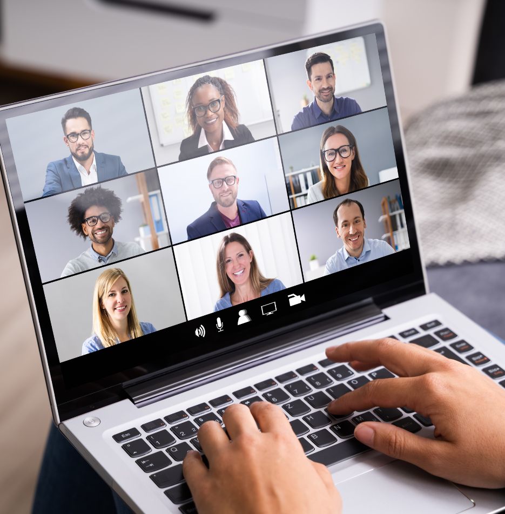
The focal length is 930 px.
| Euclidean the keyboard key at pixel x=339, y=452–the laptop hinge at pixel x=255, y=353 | 139 mm |
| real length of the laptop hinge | 245 mm |
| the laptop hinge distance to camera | 864 mm |
